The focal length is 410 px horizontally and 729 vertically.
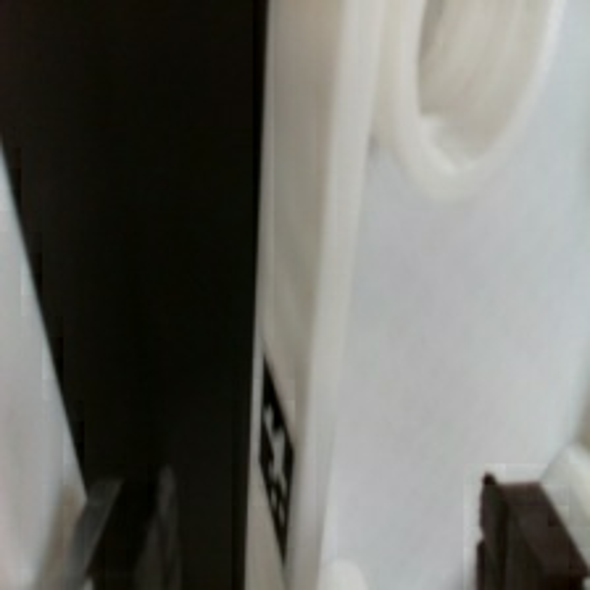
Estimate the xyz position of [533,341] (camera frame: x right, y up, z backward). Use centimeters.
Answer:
(8.0, -1.0, -14.3)

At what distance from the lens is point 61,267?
0.257ft

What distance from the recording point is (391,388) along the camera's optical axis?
0.403 feet

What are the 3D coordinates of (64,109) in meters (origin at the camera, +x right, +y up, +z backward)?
(-0.040, 0.017, -0.071)

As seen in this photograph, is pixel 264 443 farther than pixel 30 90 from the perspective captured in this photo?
Yes

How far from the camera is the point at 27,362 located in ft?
0.26

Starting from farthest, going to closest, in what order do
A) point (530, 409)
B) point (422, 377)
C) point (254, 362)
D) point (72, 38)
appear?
point (530, 409) > point (422, 377) > point (254, 362) > point (72, 38)

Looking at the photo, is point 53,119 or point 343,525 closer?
point 53,119

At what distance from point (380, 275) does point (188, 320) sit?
49mm

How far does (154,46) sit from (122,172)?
1.5 cm

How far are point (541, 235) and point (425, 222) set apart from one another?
4.6 centimetres

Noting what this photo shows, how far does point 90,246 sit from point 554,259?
134 mm

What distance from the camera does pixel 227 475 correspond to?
108 mm

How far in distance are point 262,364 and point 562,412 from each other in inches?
5.15

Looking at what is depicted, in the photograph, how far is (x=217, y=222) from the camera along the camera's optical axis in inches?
3.44

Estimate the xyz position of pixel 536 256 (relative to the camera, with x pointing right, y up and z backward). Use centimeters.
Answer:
(7.4, 0.6, -13.1)

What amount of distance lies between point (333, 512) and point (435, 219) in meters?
0.06

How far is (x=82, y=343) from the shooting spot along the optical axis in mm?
84

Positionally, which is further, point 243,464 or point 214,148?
point 243,464

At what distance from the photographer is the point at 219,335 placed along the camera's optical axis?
96mm

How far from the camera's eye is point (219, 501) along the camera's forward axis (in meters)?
0.11

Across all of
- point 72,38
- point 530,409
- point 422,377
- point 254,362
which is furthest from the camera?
point 530,409

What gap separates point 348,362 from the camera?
113mm
